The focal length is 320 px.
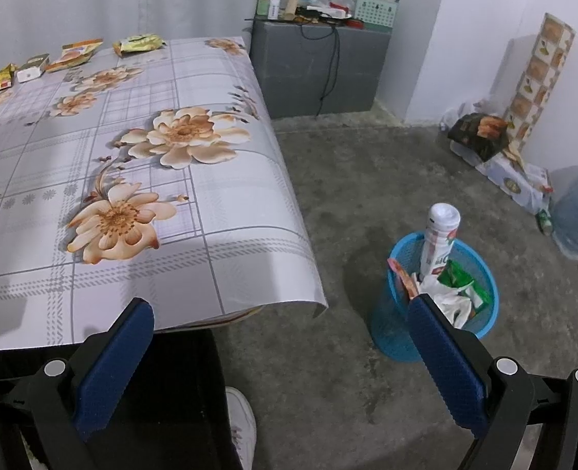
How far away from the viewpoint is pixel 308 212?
2.983 ft

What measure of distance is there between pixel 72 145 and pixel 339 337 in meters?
0.633

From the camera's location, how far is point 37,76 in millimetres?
382

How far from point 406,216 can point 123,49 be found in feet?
2.934

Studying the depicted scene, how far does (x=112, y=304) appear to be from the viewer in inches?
7.17

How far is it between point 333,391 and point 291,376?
9.6 centimetres

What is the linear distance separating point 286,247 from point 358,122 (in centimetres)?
122.0

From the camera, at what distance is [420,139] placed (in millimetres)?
1300

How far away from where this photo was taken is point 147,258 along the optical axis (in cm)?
20.8

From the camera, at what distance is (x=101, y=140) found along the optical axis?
0.286 metres

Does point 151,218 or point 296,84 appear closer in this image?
point 151,218

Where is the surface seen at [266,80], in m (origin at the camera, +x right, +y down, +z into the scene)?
(-0.080, -0.567, 1.066)

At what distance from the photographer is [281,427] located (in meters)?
0.545

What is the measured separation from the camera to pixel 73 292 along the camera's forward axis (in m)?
0.182

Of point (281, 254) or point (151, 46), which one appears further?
point (151, 46)

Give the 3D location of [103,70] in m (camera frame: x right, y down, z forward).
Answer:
(-0.307, -0.269, 0.403)

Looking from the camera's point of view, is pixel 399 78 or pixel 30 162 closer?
pixel 30 162
